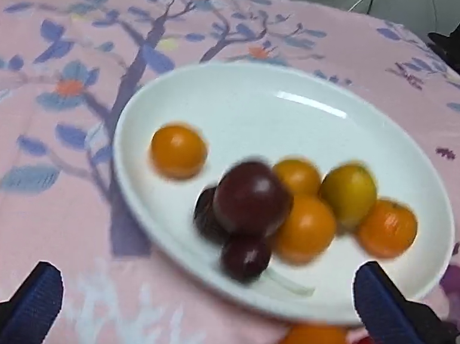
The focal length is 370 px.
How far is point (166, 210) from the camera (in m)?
0.225
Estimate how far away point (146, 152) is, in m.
0.248
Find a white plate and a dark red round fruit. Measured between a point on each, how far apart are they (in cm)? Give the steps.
White plate: at (266, 111), depth: about 32.6 cm
Dark red round fruit: at (253, 202), depth: about 17.1 cm
Gap in the image plane: about 7.4 cm
Depth gap = 32.6 - 17.1 = 15.5 cm
Total distance = sqrt(gap in the image plane^2 + depth gap^2) = sqrt(7.4^2 + 15.5^2) = 17.2 cm
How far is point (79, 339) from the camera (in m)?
0.162
